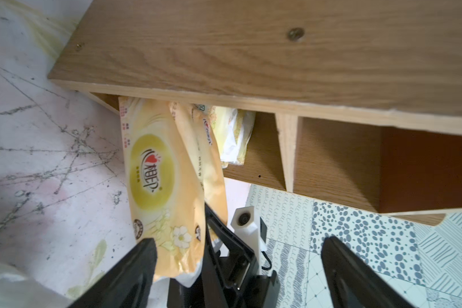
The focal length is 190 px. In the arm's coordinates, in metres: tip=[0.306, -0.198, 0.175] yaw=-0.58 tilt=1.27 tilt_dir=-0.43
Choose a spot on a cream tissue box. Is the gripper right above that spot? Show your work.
Cream tissue box: at (158, 180)
Where the gripper would land: (35, 193)
Gap right in the picture ≈ 0.019 m
Gap up in the picture ≈ 0.015 m
Picture right, in the arm's axes = (cos(yaw), sin(yaw)) = (cos(-0.58), sin(-0.58)) = (0.836, -0.548)
Picture up, in the arm's axes = (-sin(yaw), cos(yaw)) = (0.548, 0.836)
Move = gap right × picture right + gap up × picture up = 0.019 × (0.836, -0.548) + 0.015 × (0.548, 0.836) = (0.024, 0.002) m
Goal = tip + move = (0.306, -0.198) + (0.024, 0.002) = (0.330, -0.196) m
Distance to move = √(0.024² + 0.002²) = 0.024 m
Lined up (within 0.02 m)? 0.024 ≥ 0.02, so no
